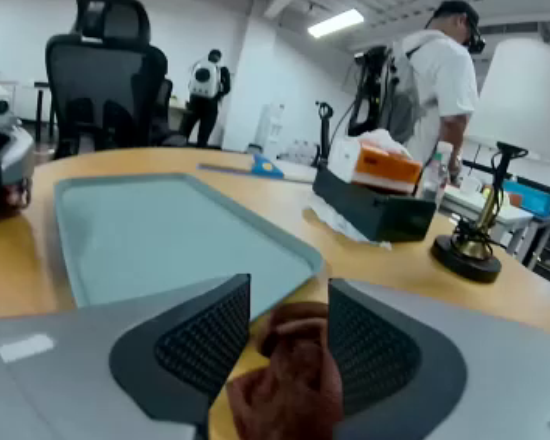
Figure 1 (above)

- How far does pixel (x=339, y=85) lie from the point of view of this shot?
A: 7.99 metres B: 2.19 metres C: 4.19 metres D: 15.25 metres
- C
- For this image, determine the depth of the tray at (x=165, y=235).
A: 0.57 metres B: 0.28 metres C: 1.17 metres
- B
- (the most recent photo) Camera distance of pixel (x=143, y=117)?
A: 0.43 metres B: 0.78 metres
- B
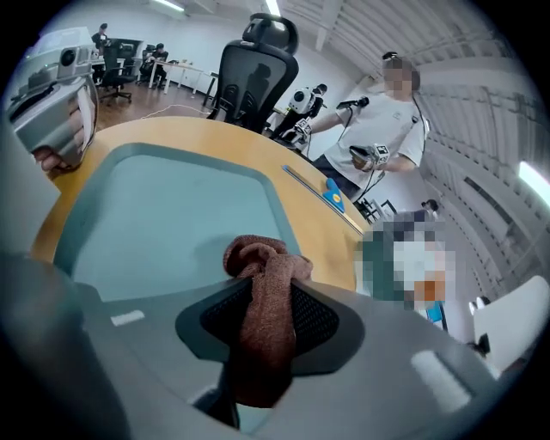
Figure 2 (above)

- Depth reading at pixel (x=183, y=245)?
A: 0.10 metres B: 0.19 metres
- A
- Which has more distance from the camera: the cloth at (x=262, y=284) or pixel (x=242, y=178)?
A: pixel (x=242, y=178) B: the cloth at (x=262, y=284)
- A
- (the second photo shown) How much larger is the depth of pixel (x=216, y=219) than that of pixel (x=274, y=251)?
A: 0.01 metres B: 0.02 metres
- B
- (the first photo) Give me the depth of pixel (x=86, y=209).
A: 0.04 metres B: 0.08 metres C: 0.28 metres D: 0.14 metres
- C
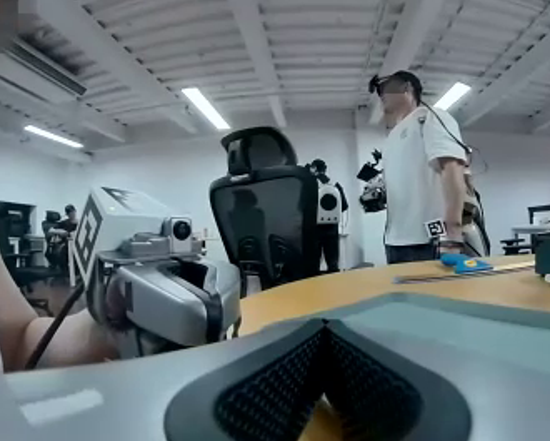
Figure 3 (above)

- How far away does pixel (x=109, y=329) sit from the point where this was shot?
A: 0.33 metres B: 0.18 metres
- B
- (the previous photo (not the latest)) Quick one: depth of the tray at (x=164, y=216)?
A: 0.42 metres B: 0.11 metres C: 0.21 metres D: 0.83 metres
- B
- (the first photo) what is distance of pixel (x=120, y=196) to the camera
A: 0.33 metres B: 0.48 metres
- A
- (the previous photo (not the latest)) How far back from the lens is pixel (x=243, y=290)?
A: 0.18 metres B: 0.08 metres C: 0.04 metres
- B
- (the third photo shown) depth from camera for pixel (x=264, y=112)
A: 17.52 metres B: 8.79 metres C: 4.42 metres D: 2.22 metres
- C
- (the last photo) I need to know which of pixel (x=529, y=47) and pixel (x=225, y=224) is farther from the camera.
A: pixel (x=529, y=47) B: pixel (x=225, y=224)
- A
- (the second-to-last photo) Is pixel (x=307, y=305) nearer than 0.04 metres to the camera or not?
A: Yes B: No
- B
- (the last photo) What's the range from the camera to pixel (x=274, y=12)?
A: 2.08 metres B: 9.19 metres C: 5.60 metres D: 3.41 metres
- A
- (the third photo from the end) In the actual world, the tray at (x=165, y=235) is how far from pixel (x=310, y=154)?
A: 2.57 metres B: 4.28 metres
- B
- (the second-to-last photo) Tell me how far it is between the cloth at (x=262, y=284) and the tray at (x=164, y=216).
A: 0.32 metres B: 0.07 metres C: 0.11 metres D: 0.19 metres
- C
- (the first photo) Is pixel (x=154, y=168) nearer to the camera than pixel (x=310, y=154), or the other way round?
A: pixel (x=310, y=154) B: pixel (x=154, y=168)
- B
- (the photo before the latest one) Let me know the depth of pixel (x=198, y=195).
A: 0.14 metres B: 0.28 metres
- A
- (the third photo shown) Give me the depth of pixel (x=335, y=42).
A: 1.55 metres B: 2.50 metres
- B
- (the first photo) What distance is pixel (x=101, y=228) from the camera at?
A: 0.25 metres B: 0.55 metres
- A
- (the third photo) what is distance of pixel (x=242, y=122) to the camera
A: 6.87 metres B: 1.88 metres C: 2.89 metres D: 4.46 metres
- D
